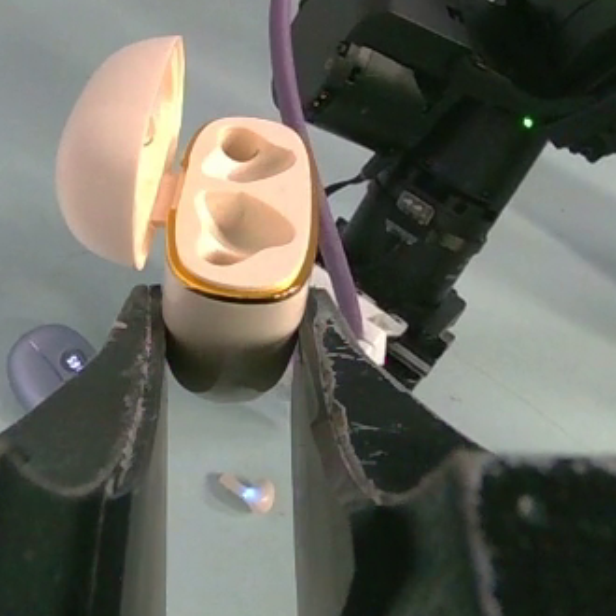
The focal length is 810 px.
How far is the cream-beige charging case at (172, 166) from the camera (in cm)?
12.4
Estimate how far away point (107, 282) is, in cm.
49.7
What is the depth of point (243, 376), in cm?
10.2
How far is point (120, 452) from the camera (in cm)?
7.8
